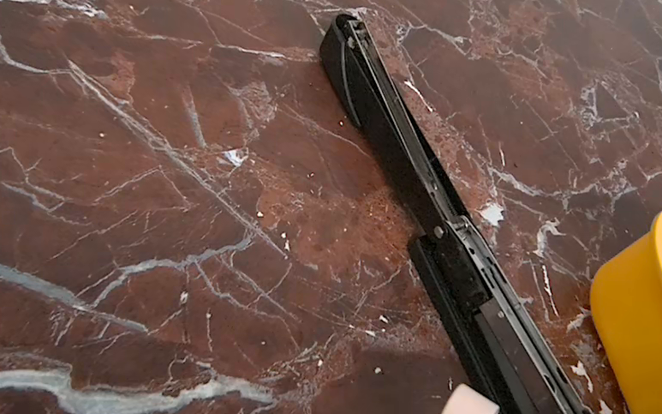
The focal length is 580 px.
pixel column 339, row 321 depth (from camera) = 29 cm
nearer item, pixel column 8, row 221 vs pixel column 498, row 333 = pixel column 8, row 221
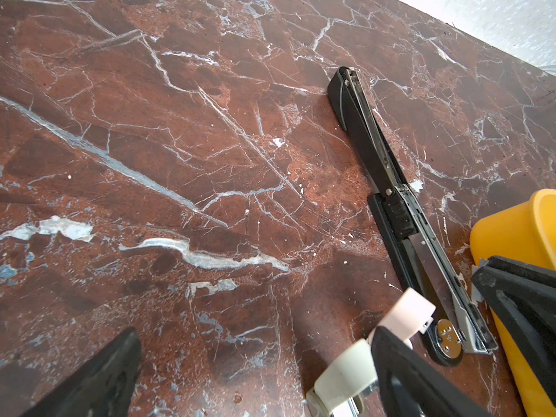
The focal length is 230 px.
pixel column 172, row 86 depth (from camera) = 21 cm
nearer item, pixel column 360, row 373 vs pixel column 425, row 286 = pixel column 360, row 373
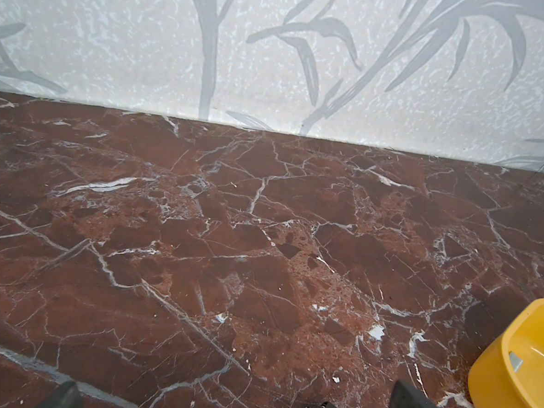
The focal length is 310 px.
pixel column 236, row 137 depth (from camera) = 55 cm
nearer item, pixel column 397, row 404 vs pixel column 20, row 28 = pixel column 397, row 404
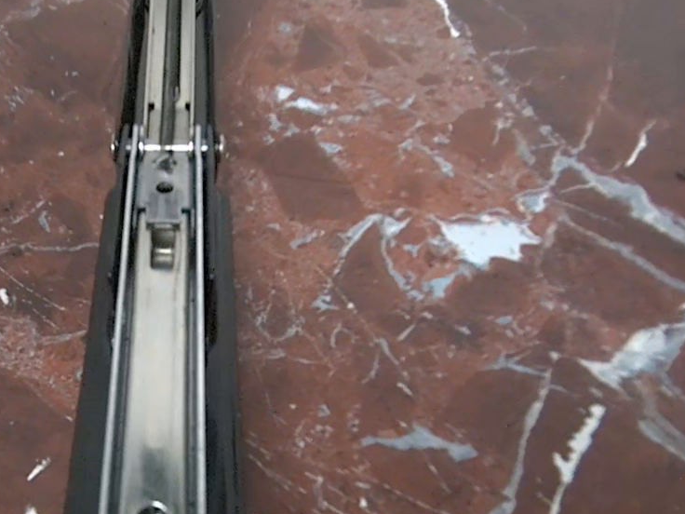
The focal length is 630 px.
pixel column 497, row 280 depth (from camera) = 17 cm
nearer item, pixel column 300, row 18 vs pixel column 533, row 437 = pixel column 533, row 437
